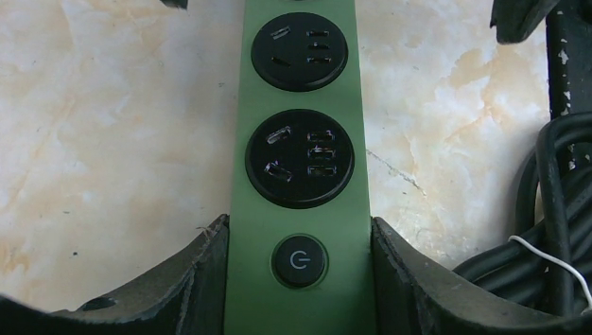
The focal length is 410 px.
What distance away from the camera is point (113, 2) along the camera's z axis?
197 mm

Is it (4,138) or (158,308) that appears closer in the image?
(158,308)

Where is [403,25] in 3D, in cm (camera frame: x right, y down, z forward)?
(5.5, -7.3, 21.0)

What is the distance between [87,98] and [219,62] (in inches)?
2.32

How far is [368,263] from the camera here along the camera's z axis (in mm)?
123

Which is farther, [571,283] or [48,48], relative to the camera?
[48,48]

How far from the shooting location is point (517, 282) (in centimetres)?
14.0

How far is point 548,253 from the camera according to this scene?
5.48 inches

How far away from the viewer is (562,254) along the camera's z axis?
5.39 inches

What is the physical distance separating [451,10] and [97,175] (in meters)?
0.192

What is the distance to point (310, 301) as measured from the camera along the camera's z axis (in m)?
0.118

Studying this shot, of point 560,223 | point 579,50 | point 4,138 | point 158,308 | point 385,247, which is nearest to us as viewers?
point 158,308

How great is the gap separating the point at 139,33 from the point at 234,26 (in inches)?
1.73

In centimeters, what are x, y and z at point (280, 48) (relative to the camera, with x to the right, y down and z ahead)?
(-0.6, -4.5, 15.5)

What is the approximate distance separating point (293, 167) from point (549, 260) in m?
0.094

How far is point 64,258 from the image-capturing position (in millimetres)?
148

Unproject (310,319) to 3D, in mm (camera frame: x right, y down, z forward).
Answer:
(4, 44, 116)

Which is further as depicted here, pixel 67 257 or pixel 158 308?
pixel 67 257

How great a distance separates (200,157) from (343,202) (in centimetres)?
6.8

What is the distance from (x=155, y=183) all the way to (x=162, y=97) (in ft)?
0.130

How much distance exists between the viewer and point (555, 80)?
0.207 meters

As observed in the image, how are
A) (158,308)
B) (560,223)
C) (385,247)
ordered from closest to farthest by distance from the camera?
(158,308) → (385,247) → (560,223)

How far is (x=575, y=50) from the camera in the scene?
0.702ft
